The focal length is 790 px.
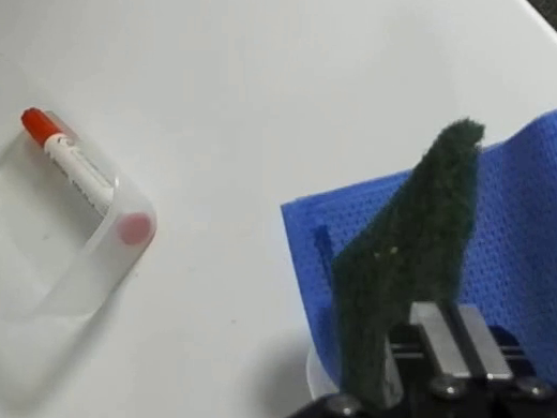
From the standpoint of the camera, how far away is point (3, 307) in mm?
502

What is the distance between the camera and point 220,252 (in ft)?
1.416

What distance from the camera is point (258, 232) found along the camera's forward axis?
0.423 metres

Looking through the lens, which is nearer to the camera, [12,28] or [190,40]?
[190,40]

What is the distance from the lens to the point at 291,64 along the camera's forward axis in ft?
1.464

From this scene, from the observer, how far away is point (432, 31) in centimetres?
41.0

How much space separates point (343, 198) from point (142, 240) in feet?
0.564

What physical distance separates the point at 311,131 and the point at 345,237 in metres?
0.122

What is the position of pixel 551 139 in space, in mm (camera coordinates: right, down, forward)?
(94, -24, 268)

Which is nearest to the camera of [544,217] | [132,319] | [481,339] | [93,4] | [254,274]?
[481,339]

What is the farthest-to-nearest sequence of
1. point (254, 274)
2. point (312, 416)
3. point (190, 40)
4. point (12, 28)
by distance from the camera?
point (12, 28)
point (190, 40)
point (254, 274)
point (312, 416)

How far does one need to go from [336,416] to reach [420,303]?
60mm

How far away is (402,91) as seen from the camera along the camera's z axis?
407mm

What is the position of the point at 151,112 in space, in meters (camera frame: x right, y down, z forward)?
(-0.077, -0.058, 0.487)

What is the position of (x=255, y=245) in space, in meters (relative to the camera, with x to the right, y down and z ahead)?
(-0.012, 0.020, 0.421)

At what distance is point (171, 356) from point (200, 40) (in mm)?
192

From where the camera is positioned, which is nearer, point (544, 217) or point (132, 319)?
point (544, 217)

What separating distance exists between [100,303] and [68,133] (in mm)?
114

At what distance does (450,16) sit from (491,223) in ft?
0.511

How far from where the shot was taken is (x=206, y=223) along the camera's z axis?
44.2 centimetres

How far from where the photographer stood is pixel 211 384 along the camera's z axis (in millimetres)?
411

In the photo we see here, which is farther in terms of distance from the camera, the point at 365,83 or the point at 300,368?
the point at 365,83

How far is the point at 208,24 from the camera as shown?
0.487 m
